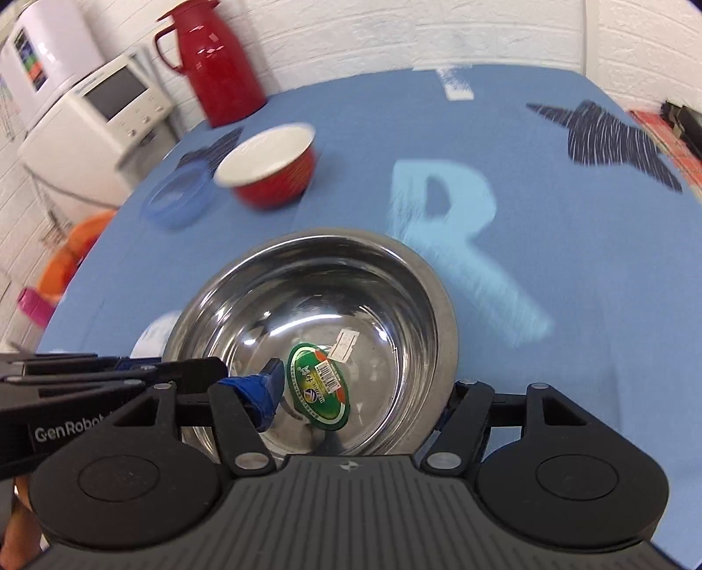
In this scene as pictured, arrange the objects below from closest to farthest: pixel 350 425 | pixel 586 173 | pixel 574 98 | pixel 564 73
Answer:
1. pixel 350 425
2. pixel 586 173
3. pixel 574 98
4. pixel 564 73

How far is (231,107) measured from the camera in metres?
0.556

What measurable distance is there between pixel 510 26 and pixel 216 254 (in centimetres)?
64.6

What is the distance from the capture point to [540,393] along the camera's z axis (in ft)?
0.251

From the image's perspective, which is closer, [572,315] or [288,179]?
[572,315]

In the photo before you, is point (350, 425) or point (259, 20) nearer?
point (350, 425)

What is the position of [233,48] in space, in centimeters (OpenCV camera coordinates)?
(-22.9, -46.4, 48.4)

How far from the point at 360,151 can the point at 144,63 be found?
2.234 ft

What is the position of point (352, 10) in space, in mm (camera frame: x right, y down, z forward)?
(4, -528, 463)

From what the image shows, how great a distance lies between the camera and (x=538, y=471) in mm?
48

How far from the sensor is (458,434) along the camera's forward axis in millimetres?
64

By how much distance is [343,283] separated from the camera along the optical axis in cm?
17.4

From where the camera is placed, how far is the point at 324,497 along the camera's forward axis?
0.047 metres

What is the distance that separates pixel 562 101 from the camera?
35.5 centimetres

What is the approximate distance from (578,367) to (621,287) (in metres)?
0.079

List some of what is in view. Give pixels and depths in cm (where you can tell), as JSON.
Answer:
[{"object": "steel bowl", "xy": [316, 285], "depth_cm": 17.9}, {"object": "red thermos jug", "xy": [217, 61], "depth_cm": 48.6}, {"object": "green sticker", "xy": [317, 390], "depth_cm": 14.2}, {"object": "clear blue plastic bowl", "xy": [177, 195]}, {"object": "blue printed cloth", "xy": [570, 262], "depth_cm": 20.4}, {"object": "white appliance", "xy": [101, 114], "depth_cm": 47.4}]

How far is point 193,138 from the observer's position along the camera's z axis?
23.80 inches

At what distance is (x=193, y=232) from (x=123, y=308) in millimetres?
124
